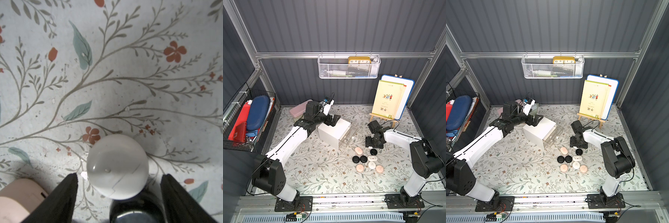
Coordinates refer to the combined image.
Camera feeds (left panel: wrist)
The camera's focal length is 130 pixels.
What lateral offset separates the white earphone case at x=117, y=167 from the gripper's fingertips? left 3 mm
